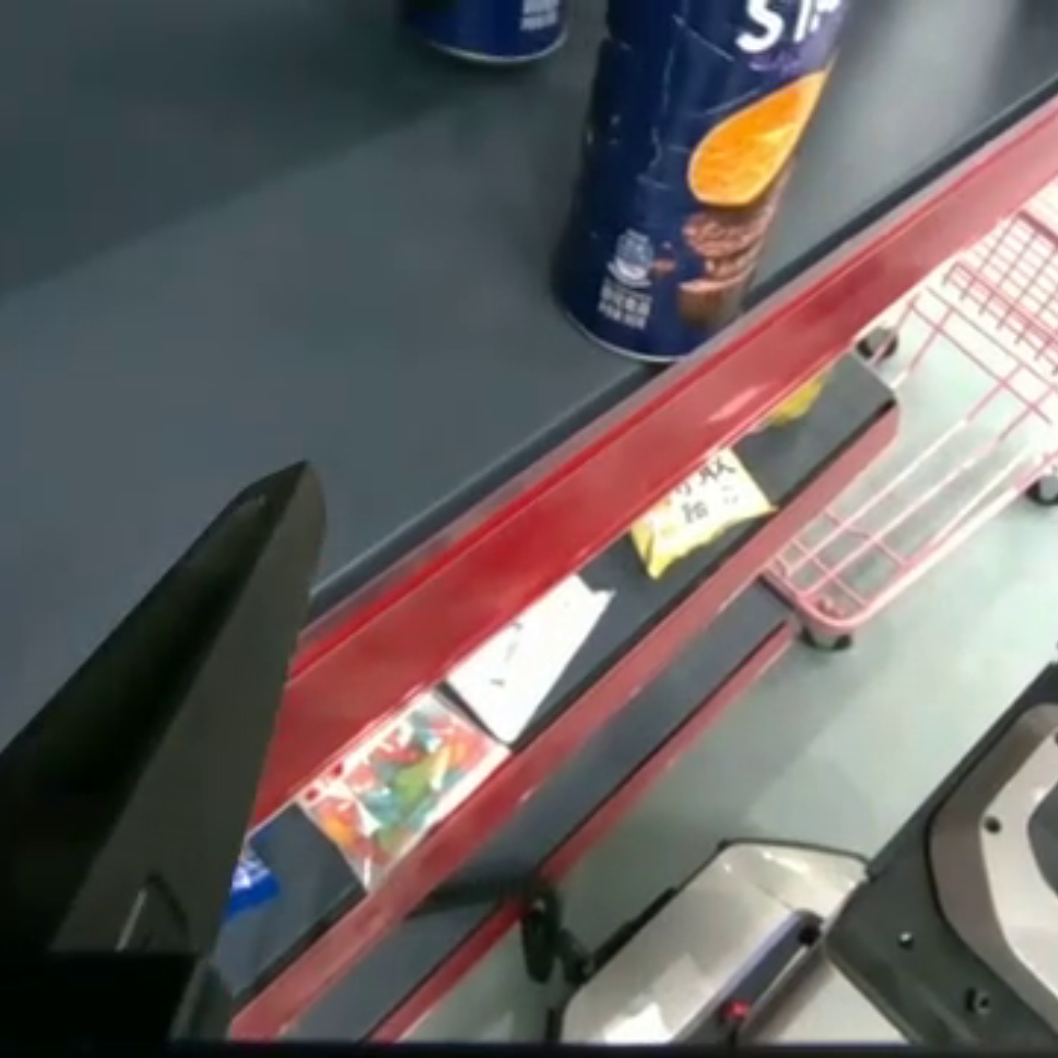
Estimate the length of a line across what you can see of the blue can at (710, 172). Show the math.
Real size ~ 5.9 cm
Opposite edges: (582, 145), (780, 188)
Size in pixels = sqrt((780 - 582)**2 + (188 - 145)**2) = 203 px
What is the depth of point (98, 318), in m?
0.288
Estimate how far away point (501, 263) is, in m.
0.330
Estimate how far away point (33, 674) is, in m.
0.231
